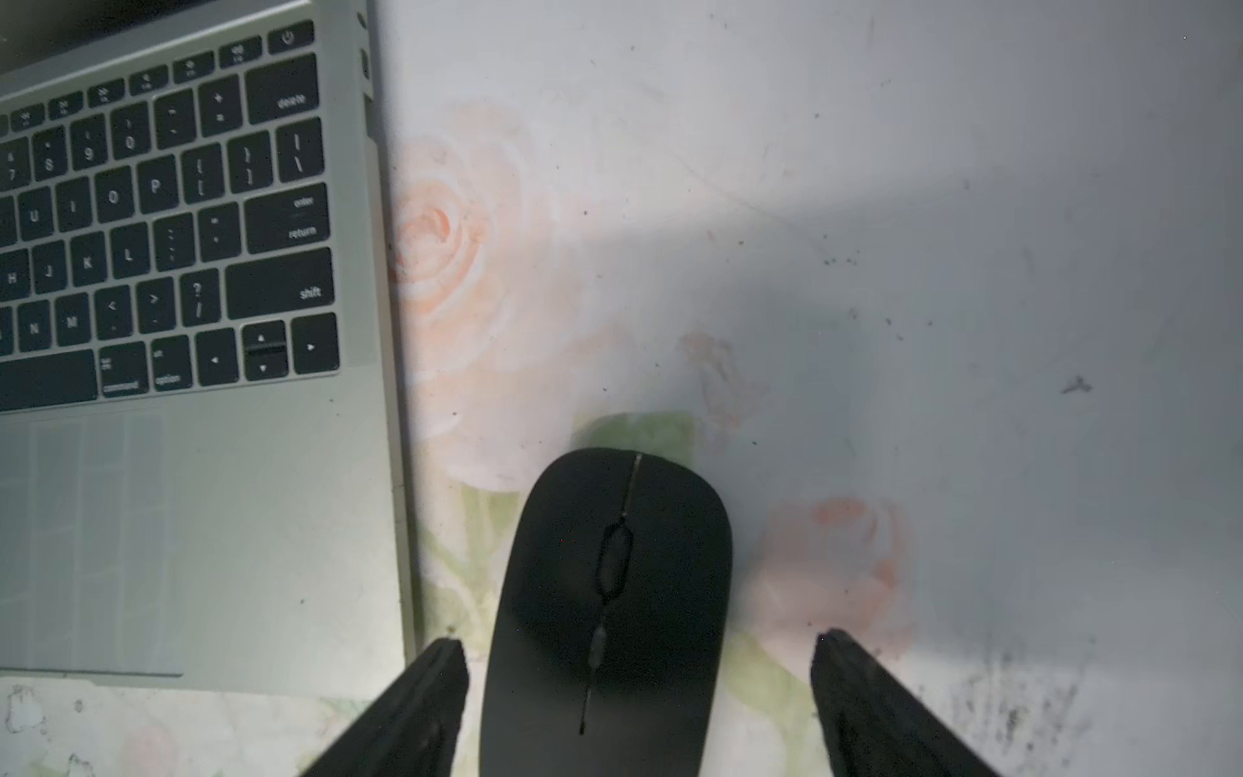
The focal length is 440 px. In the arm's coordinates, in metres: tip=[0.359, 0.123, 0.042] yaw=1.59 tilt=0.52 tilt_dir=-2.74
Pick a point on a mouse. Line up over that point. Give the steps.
Mouse: at (610, 573)
Spot straight below the gripper: (637, 628)
Error right in the picture ~ -0.007 m
Error up in the picture ~ 0.012 m
Picture right, in the arm's axes = (cos(yaw), sin(yaw)) = (cos(1.59), sin(1.59)) = (-0.019, 1.000)
Picture up, in the arm's axes = (-sin(yaw), cos(yaw)) = (-1.000, -0.019)
Move = error right * picture right + error up * picture up = -0.007 * (-0.019, 1.000) + 0.012 * (-1.000, -0.019) = (-0.012, -0.007) m
New position = tip + move = (0.359, 0.123) + (-0.012, -0.007) = (0.347, 0.116) m
Distance to move = sqrt((-0.012)**2 + (-0.007)**2) = 0.014 m
Lined up already (within 0.02 m)? 0.014 < 0.02, so yes
